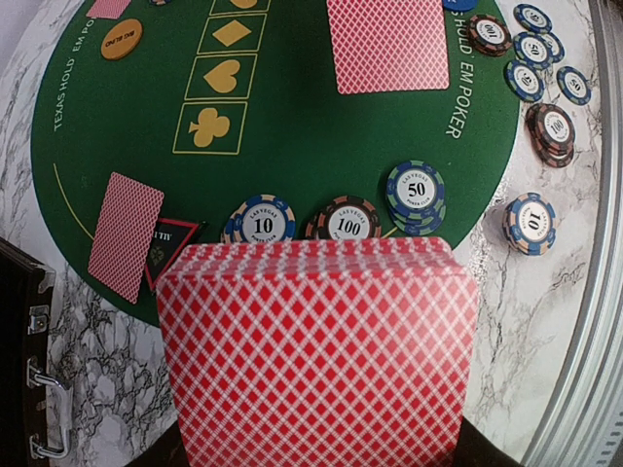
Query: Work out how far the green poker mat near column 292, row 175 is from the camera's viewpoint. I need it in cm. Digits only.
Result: 22.4
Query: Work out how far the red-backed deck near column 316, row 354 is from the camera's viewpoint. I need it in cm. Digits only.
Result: 5.8
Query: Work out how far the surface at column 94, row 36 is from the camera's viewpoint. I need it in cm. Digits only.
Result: 24.8
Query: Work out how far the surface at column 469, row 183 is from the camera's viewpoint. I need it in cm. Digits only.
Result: 21.4
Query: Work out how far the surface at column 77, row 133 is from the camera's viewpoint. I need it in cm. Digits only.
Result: 24.1
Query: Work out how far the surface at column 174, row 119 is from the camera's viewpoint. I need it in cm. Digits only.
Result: 23.3
